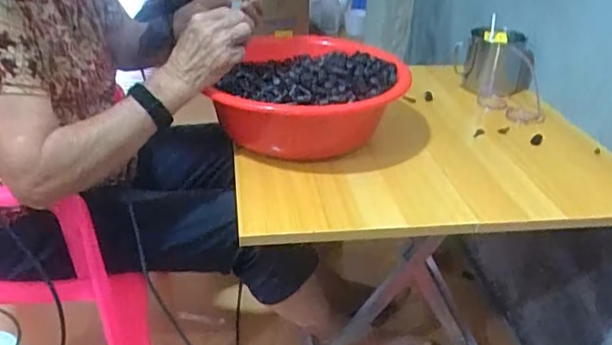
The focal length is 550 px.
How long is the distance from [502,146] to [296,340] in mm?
565

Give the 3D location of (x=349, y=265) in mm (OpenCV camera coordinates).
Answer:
(96, 205, 1215)

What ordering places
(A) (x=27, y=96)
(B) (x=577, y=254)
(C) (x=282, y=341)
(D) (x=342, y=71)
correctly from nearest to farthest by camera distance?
(A) (x=27, y=96) < (D) (x=342, y=71) < (B) (x=577, y=254) < (C) (x=282, y=341)

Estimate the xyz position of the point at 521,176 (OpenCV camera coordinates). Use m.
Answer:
(0.369, 0.007, 0.947)

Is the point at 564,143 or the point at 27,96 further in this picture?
the point at 564,143

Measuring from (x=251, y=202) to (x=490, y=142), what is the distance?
1.549ft

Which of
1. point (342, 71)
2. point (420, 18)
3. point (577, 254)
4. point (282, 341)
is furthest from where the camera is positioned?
point (420, 18)

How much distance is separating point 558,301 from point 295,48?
0.693 m

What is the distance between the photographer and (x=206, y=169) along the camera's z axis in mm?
1063

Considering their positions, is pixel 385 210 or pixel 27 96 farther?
pixel 385 210

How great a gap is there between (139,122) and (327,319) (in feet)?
2.523

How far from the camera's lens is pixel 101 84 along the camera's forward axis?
858 millimetres

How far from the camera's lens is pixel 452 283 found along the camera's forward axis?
1496 mm

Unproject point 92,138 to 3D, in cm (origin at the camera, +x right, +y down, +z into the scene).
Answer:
(-26.7, -4.3, 68.6)

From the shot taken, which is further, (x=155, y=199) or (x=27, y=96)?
(x=155, y=199)

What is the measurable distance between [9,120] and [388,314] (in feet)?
3.040

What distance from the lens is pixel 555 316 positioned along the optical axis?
1.082m

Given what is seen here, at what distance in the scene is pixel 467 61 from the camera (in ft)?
3.560

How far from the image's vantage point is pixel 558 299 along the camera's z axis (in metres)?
1.062

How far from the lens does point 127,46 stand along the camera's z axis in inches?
37.99

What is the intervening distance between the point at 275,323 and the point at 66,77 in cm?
68.4

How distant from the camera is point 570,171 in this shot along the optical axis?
89.9 cm

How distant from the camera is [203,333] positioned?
1.219 metres
